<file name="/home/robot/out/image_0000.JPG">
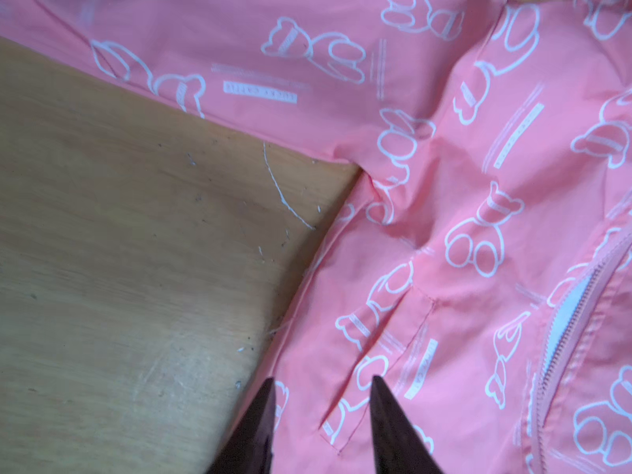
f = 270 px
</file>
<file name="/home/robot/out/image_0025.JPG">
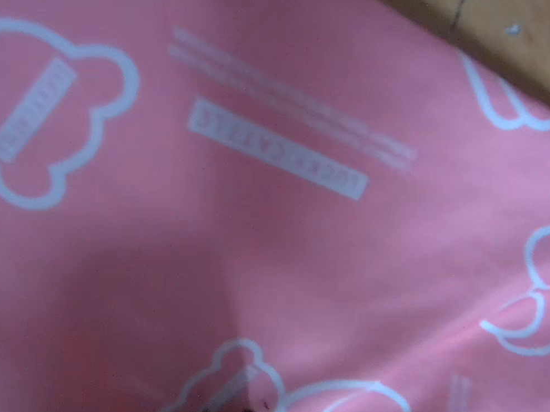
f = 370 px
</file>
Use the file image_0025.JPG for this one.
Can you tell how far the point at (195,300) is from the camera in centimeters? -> 8.6 centimeters
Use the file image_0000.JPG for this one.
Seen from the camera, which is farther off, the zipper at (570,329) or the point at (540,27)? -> the zipper at (570,329)
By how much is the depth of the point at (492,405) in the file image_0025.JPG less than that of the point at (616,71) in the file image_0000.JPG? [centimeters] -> 4.7 centimeters
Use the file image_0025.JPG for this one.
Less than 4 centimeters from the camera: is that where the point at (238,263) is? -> no
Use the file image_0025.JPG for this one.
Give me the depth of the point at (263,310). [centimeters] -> 9.2 centimeters
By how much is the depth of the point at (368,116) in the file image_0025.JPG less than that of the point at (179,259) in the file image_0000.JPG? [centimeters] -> 6.8 centimeters
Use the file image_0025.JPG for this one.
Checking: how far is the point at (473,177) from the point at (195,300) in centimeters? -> 7.7 centimeters
